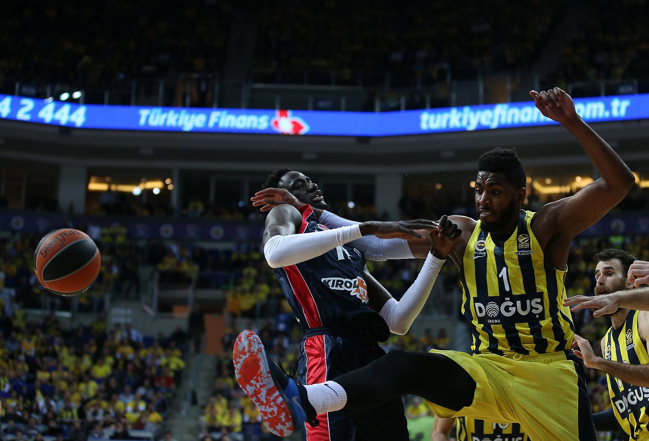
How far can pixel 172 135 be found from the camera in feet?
74.8

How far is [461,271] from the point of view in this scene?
14.1 feet

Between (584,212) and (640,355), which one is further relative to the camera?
(640,355)

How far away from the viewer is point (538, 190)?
77.0 feet

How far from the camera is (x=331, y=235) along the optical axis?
3.95 m

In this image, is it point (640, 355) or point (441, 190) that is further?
point (441, 190)

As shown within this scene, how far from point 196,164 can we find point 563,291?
22.4 meters

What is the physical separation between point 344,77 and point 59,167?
36.0ft

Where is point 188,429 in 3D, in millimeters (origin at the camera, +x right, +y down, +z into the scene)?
(-2694, 4143, 13625)

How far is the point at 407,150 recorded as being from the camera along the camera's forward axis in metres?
23.4

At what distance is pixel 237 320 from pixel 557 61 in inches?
540

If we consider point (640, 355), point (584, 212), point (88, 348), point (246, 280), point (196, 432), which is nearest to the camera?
point (584, 212)

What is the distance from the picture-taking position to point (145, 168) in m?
25.5

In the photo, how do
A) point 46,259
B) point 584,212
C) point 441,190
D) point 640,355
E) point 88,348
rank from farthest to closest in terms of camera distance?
point 441,190 > point 88,348 > point 46,259 > point 640,355 > point 584,212

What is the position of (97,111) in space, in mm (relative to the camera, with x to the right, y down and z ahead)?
(-7259, -3490, 22016)

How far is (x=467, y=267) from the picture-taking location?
4230mm

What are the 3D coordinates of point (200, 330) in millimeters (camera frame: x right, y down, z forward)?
(-3350, 2962, 18547)

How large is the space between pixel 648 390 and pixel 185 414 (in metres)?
12.4

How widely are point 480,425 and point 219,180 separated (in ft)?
70.5

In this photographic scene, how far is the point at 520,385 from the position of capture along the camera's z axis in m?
3.90

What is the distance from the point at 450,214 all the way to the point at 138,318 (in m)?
10.7

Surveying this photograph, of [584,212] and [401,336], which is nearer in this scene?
[584,212]

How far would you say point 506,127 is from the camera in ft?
67.8
